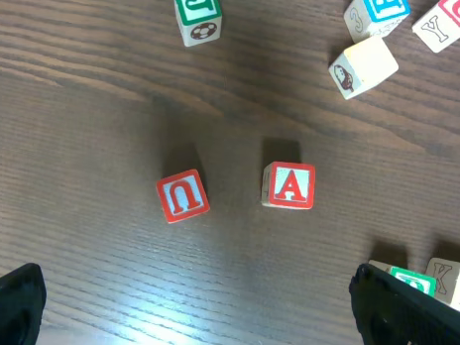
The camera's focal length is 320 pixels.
By how much should the gripper move forward to bring its tips level with the blue-lettered cube seen at <378, 10>, in cm? Use a full sentence. Answer: For the fingertips to be even with the blue-lettered cube seen at <378, 10>, the arm must advance 18.9cm.
For alignment with the blue-lettered cube seen at <378, 10>, how should the TCP move sideways and vertically in the tool frame, in cm? Use a full sentence. Answer: You point straight at the blue-lettered cube seen at <378, 10> after moving 13.4cm to the right and 7.4cm up.
